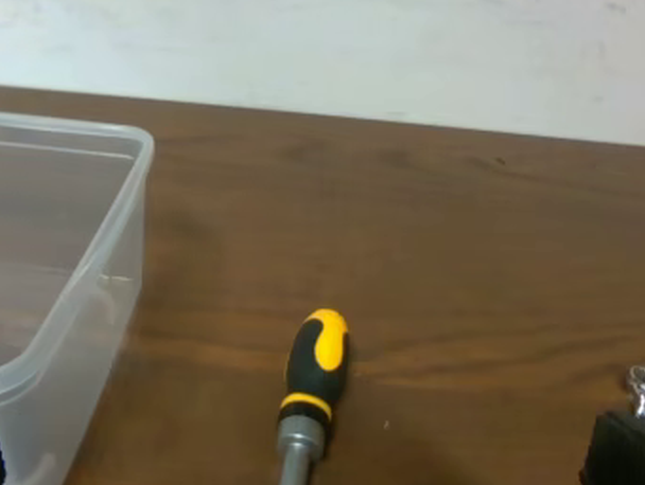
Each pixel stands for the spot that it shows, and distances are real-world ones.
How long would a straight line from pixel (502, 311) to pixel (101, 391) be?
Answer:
24.6 centimetres
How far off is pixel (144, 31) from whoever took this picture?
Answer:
53.4 centimetres
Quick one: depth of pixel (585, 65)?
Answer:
58.1 centimetres
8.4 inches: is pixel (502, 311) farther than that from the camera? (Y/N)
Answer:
Y
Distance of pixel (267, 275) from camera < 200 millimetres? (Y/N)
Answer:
N
